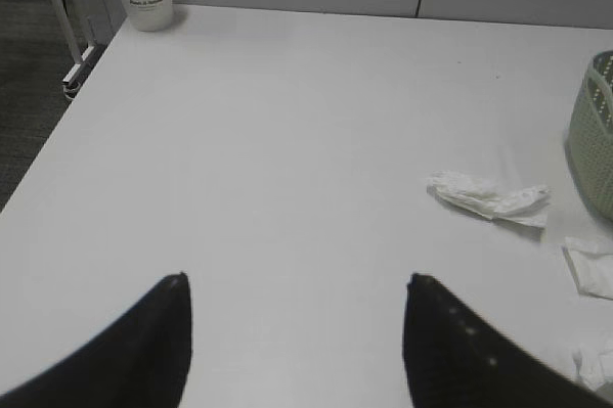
Panning which way, right or left, would be a mistake if you want the tissue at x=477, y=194 centred in the shot? Answer: Left
Turning the photo 90 degrees so its right edge becomes the bottom, would the tissue be above or below the gripper? Answer: Below
